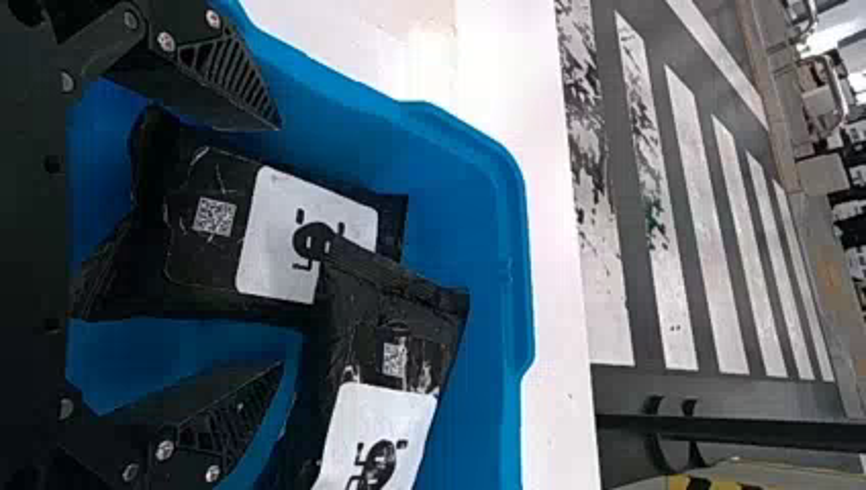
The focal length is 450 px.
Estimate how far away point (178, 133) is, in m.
0.174
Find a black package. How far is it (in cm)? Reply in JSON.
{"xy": [380, 352], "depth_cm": 19.2}
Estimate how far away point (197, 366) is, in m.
0.187
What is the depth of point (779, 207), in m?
4.855
